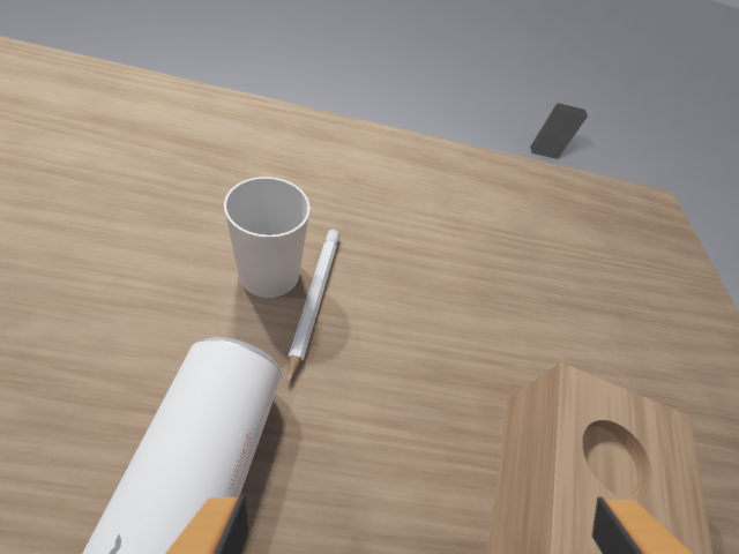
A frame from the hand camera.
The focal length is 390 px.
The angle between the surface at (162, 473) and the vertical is 80°.
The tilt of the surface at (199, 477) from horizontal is 23°.
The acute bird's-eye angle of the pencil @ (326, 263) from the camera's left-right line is 80°.
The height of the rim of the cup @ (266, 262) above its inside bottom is 6cm.
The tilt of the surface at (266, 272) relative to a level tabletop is 87°.
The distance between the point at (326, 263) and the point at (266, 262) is 6cm.
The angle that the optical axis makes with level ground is 53°.
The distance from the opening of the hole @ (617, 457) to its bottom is 1cm.
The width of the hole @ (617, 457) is 4cm.
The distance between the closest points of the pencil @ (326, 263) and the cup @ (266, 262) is 1cm.
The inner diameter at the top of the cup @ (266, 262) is 5cm.
